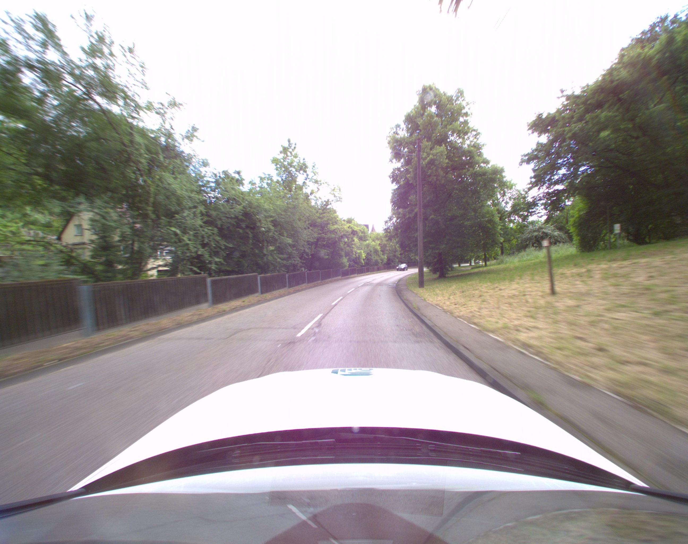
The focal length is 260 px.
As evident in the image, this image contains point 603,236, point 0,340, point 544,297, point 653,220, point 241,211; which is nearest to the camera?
point 0,340

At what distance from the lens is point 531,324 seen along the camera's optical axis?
18.3 ft

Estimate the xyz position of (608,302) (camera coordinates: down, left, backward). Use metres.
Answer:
(0.72, -6.04, -5.98)

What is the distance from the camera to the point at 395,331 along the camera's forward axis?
6.49m

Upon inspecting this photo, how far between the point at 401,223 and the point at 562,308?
16.3 meters

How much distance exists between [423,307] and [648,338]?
6032mm

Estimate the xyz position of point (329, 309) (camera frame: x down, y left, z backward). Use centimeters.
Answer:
(153, 76, -1023)

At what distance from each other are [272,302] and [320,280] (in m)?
12.5

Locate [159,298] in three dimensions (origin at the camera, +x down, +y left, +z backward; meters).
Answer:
(0.74, 5.08, -6.90)

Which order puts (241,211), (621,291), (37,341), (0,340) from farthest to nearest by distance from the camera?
(241,211) > (621,291) > (37,341) > (0,340)

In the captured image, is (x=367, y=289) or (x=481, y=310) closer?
(x=481, y=310)

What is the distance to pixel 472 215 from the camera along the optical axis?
22893mm

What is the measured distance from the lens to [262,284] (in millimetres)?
13476

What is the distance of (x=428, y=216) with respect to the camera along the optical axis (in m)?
22.4

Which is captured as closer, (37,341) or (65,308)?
(37,341)

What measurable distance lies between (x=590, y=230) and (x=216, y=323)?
28.2 meters

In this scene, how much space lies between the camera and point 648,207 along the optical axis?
16.4m

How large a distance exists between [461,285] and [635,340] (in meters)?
9.64

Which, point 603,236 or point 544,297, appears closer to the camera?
point 544,297

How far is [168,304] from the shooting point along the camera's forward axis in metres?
7.22

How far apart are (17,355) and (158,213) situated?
14.1 m

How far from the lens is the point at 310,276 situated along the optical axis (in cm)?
2180

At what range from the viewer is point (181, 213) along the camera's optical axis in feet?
56.4
